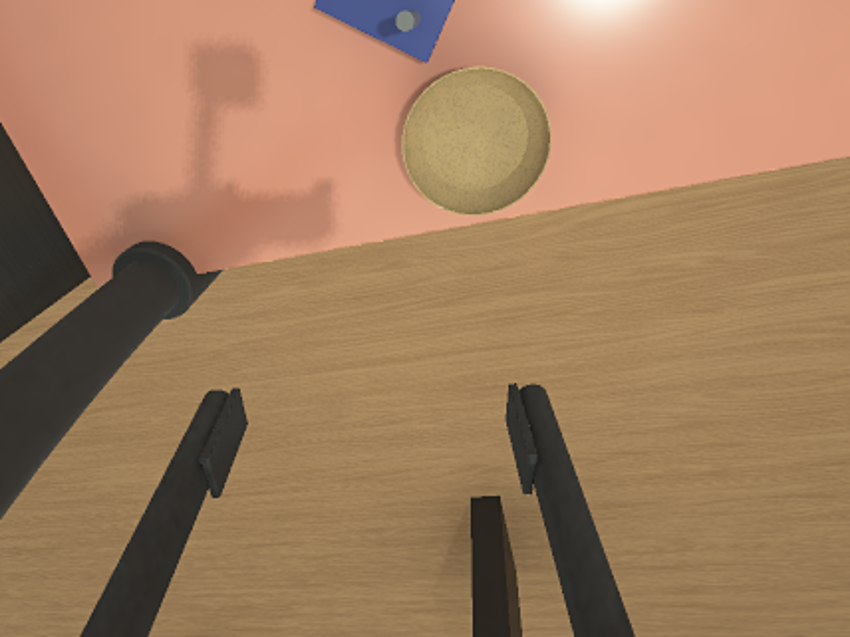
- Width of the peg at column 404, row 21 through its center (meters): 0.012
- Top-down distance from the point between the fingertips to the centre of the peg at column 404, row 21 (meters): 0.078
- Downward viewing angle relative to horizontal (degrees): 57
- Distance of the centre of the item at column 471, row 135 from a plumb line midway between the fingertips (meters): 0.039
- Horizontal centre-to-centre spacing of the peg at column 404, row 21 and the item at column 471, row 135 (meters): 0.110
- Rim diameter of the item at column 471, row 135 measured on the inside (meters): 0.122
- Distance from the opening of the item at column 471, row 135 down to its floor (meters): 0.025
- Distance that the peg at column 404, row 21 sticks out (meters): 0.063
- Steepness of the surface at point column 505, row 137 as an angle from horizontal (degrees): 0
